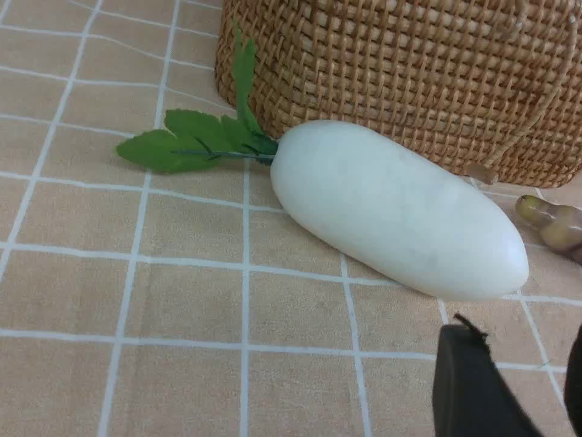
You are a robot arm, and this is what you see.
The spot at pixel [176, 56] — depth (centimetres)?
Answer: 37.0 cm, roughly.
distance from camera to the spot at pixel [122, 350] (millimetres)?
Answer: Estimated at 213 mm.
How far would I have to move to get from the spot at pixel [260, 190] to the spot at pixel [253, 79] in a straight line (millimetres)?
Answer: Around 66 mm, point to point.
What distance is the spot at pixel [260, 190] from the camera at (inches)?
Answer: The camera is 11.8 in from the spot at pixel [260, 190].
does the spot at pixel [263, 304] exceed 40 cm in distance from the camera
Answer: No.
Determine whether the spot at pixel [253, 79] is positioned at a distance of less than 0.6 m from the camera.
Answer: Yes.
